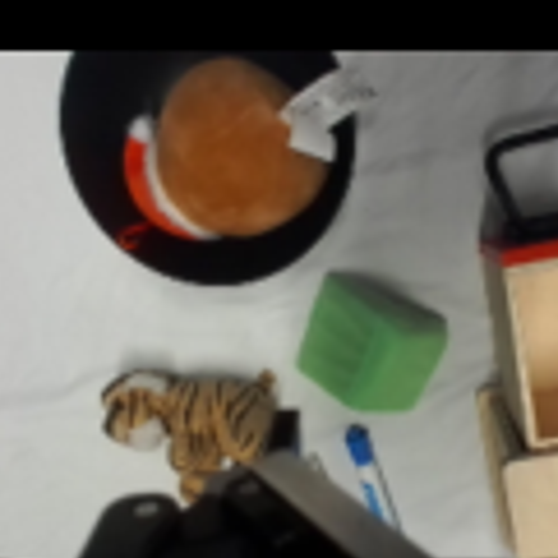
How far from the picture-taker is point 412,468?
1.453ft

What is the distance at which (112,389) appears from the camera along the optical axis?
0.426 meters

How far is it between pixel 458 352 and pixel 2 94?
1.238 feet

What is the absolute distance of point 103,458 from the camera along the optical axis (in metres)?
0.490

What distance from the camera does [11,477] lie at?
51.0 cm

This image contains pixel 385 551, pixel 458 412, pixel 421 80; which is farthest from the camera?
pixel 458 412

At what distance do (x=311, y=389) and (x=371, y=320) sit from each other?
0.309ft

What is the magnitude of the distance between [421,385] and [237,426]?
14.2cm

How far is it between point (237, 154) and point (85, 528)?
38.2cm

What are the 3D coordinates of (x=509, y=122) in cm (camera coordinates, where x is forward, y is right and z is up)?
(37.8, 15.6, 10.6)

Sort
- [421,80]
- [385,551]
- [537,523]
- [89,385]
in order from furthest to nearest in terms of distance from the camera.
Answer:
[89,385] > [421,80] > [537,523] > [385,551]

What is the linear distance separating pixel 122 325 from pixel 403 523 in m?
0.289

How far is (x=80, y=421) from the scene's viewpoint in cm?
48.5

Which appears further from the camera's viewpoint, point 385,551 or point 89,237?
point 89,237

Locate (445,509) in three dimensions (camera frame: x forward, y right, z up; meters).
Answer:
(0.446, 0.141, -0.197)

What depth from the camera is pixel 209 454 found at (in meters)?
0.401

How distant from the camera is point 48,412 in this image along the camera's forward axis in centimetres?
48.8

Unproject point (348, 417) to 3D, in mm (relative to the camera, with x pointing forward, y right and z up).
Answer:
(443, 56, -113)

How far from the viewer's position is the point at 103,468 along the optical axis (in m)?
0.492

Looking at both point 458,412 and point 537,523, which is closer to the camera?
point 537,523

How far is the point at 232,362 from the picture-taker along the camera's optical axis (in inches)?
17.67

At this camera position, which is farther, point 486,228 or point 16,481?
point 16,481

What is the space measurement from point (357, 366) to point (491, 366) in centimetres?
11.2
